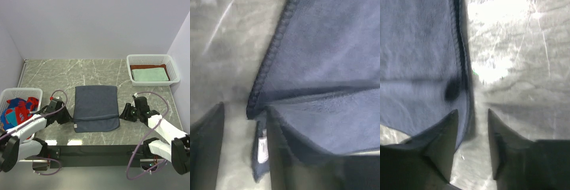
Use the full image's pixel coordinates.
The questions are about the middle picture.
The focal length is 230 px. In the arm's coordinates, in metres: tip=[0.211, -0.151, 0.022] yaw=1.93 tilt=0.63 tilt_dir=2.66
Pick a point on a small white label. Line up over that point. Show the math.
Small white label: at (262, 148)
Where the gripper would land: (236, 99)
Offset right in the picture ~ 0.017 m
Offset up in the picture ~ -0.046 m
Picture right, in the arm's axes = (cos(yaw), sin(yaw)) = (cos(1.93), sin(1.93)) = (-0.352, 0.936)
Picture up, in the arm's axes = (-sin(yaw), cos(yaw)) = (-0.936, -0.352)
Move = offset right * picture right + offset up * picture up = 0.017 * (-0.352, 0.936) + (-0.046) * (-0.936, -0.352) = (0.037, 0.032) m
New position = tip + move = (0.211, -0.151) + (0.037, 0.032) = (0.248, -0.119) m
Length of the move = sqrt(0.037**2 + 0.032**2) = 0.049 m
Lined up already (within 0.02 m)? 0.049 >= 0.02, so no
